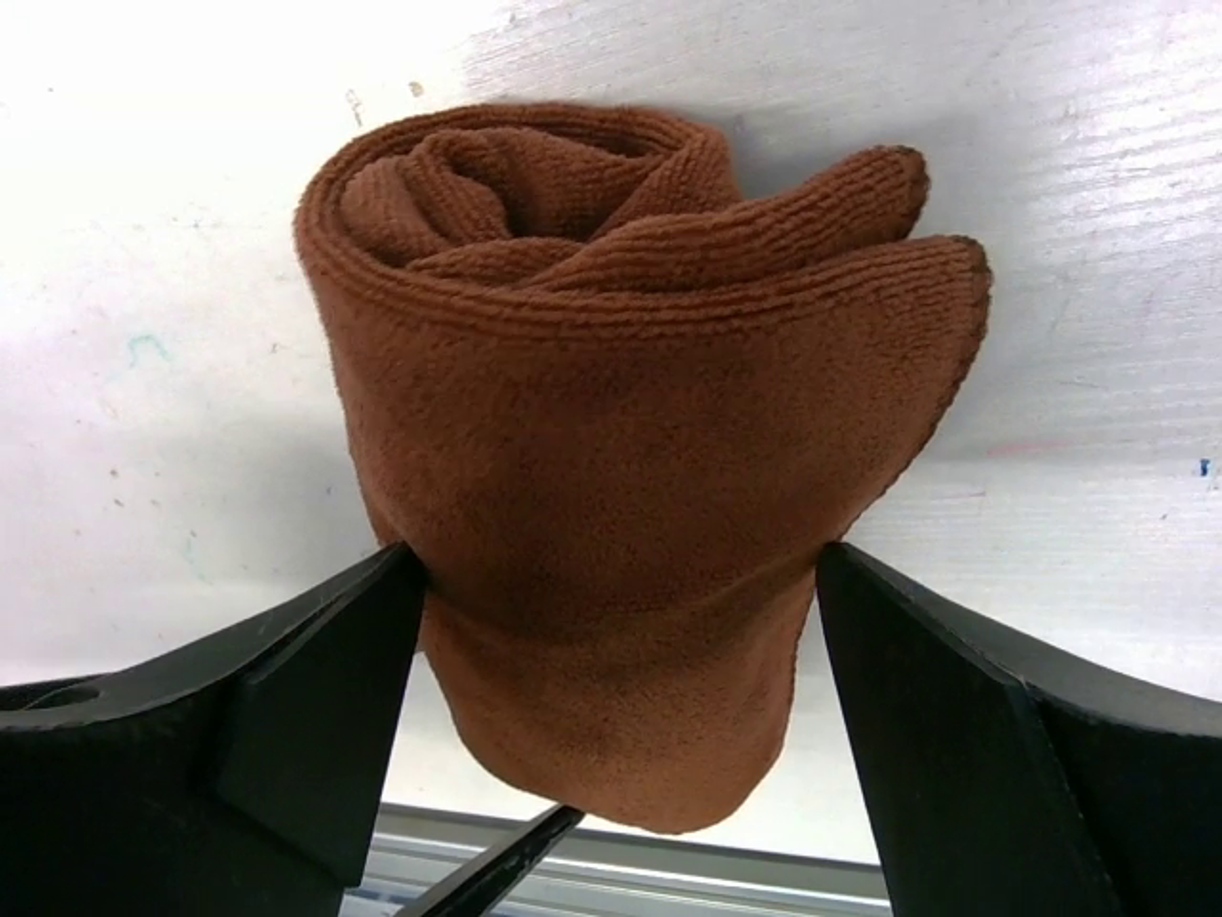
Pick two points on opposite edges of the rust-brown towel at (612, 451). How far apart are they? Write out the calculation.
True size ≈ 14.4 cm
Edge pixels: (560, 799), (664, 113)
Apparent size = sqrt((664 - 560)^2 + (799 - 113)^2) = 694 px
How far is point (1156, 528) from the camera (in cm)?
15.8
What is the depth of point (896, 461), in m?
0.118
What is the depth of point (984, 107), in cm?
12.3
